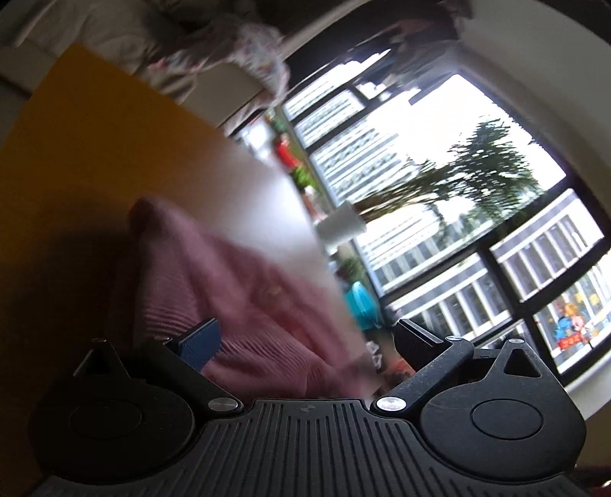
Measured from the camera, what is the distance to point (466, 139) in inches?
79.36

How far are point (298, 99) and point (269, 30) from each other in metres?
3.02

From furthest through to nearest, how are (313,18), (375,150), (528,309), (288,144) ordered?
(288,144) → (375,150) → (528,309) → (313,18)

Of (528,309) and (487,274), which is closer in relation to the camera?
(528,309)

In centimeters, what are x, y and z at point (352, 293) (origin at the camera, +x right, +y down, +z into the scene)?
(31.7, 28.4, 201.9)

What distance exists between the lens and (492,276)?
185.6cm

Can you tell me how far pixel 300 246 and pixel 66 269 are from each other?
0.41 m

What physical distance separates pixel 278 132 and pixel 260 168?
300.4 centimetres

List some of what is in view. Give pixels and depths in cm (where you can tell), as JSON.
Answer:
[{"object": "large dark-framed window", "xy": [439, 214]}, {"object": "pink ribbed garment", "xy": [244, 306]}, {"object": "yellow-orange table", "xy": [88, 161], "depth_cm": 19.2}]

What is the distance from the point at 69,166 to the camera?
170mm

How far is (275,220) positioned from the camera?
489 mm

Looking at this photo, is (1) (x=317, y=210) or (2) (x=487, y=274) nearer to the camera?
(2) (x=487, y=274)

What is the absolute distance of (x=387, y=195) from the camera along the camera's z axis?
215.3 centimetres

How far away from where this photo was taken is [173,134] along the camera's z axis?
13.47 inches

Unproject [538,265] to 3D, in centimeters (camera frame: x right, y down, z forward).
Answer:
(177.4, 9.8, 167.9)

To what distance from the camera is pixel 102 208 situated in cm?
19.0

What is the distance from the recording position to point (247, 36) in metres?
0.71

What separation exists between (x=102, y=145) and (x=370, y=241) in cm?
236.7
